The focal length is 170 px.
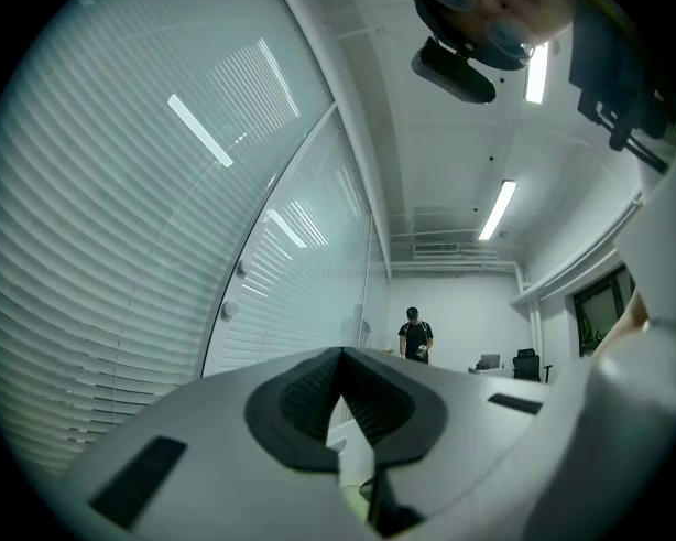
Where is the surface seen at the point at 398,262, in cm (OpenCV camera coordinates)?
(99.0, -12.6, 264.8)

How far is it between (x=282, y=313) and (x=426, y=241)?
9.324ft

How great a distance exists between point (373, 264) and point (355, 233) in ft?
1.76

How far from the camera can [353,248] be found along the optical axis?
1043 mm

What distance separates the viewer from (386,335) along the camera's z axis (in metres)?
2.48

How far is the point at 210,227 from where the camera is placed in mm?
285

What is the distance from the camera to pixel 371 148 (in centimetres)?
141.8

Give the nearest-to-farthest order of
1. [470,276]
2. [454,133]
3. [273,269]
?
[273,269]
[454,133]
[470,276]

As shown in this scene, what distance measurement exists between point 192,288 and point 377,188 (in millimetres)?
1765

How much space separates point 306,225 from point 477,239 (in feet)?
10.18

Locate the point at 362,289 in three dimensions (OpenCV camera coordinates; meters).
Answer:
(0.182, 0.138, 1.208)

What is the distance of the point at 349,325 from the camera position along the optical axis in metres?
0.99

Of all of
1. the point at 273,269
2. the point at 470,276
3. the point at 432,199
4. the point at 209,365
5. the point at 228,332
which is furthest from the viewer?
the point at 470,276

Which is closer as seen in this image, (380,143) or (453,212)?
(380,143)

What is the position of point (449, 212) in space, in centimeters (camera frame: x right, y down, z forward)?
(161.3, -84.0, 205.8)

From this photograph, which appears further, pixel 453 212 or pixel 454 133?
pixel 453 212

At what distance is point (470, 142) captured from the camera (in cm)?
116.9

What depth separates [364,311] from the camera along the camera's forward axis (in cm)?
123.4

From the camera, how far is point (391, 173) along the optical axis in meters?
1.74

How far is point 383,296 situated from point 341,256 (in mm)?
1380

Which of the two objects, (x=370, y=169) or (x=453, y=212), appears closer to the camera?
(x=370, y=169)

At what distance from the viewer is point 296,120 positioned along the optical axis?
0.48 m

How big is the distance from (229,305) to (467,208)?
278.1 centimetres
